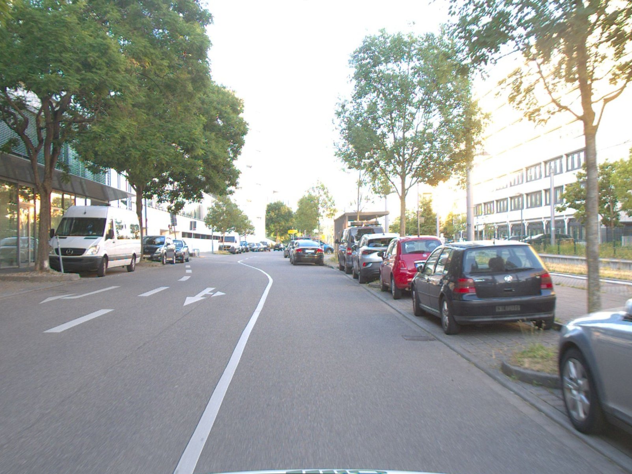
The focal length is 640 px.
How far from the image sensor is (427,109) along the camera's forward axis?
754 inches

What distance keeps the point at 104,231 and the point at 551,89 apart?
62.4ft

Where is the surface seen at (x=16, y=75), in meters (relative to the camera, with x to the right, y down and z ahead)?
(-7.31, -3.76, 15.39)

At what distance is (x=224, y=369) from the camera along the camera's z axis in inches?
290

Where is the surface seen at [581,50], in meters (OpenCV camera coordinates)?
(2.75, -1.84, 6.65)

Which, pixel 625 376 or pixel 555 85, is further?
pixel 555 85

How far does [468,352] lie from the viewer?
8610 millimetres

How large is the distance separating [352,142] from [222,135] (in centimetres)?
1628

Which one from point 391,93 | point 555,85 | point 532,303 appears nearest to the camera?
point 555,85

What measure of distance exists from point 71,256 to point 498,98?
1738 cm

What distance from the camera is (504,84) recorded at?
924 cm

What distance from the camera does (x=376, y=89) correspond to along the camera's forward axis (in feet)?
64.5

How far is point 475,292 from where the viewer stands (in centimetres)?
958

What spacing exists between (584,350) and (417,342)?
4.55m

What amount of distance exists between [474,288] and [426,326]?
1.77 metres

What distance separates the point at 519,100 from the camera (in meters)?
9.08

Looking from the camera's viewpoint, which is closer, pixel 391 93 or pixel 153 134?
pixel 391 93

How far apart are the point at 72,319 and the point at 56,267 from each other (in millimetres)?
12089

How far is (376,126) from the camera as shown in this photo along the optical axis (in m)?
18.5

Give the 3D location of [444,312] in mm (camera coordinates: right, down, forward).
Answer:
(2104, 1183, 10507)

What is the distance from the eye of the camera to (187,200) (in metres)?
36.5

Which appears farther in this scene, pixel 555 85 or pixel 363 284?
pixel 363 284

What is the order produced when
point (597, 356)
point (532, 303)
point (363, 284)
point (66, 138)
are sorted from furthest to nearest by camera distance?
1. point (66, 138)
2. point (363, 284)
3. point (532, 303)
4. point (597, 356)
